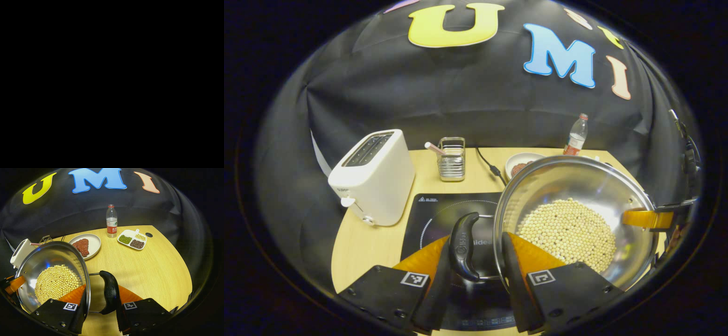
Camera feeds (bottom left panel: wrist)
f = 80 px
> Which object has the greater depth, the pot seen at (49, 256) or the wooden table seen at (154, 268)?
The wooden table is further away.
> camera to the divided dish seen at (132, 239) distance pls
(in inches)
16.3 in.
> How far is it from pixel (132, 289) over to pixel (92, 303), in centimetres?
roughly 15.6 cm
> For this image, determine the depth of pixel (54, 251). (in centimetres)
About 15.8 cm.
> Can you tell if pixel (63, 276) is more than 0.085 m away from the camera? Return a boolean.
true
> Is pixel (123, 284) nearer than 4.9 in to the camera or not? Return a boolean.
false
